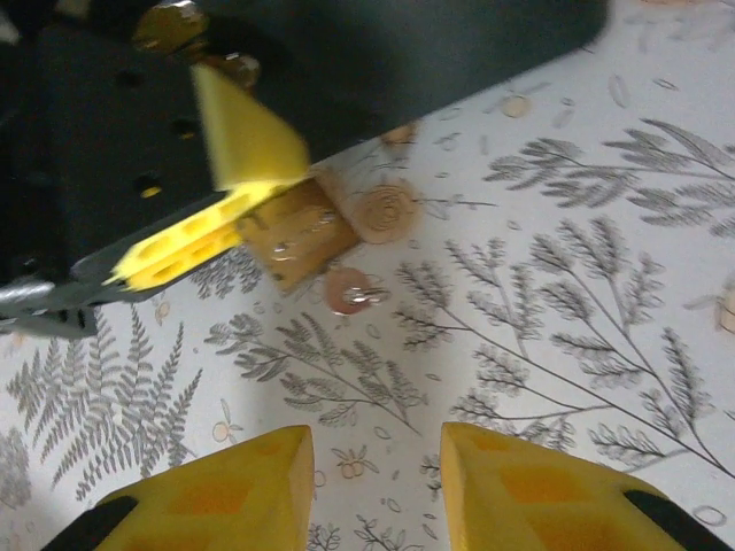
breadth of the small brass padlock: 1 in
the small silvery glint at pixel (x=365, y=293) distance from the small brass padlock at pixel (x=298, y=235): 2 in
lens-to-small brass padlock distance: 5 in
